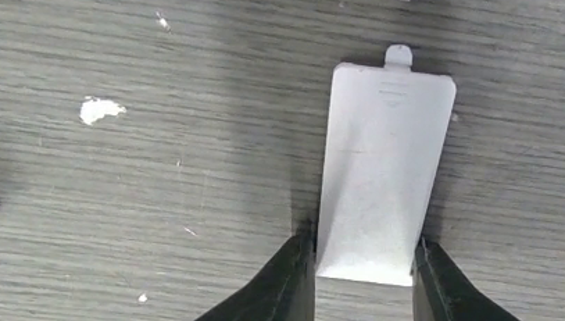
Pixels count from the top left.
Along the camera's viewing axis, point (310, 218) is 14.5 centimetres out.
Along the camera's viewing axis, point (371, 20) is 11.0 centimetres out.
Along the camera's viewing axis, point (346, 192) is 13.3 centimetres out.
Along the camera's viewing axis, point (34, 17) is 12.2 centimetres out.
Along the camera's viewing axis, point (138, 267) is 16.6 centimetres out.
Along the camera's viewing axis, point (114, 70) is 12.7 centimetres out.
